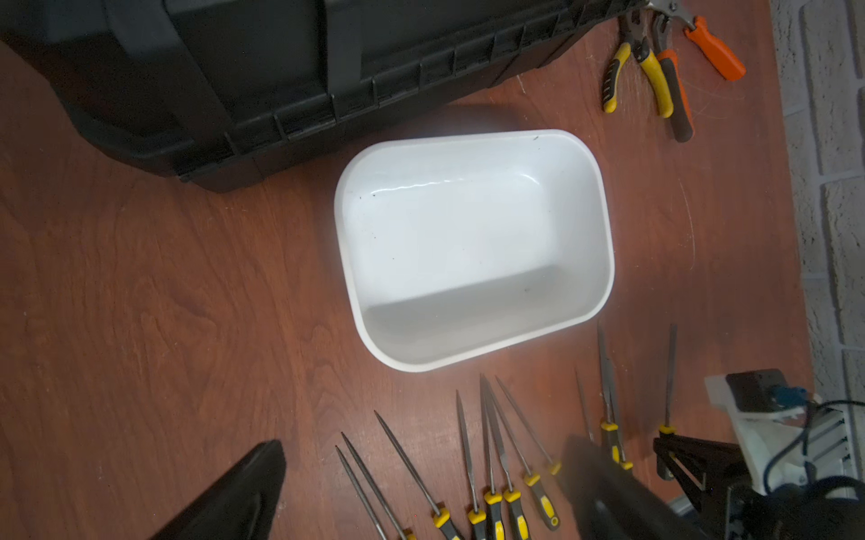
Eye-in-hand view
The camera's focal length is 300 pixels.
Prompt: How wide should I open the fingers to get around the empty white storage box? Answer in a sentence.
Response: Width-wise, the empty white storage box comes in at 16 cm.

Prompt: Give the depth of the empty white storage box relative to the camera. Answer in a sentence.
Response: From where the picture was taken, the empty white storage box is about 25 cm away.

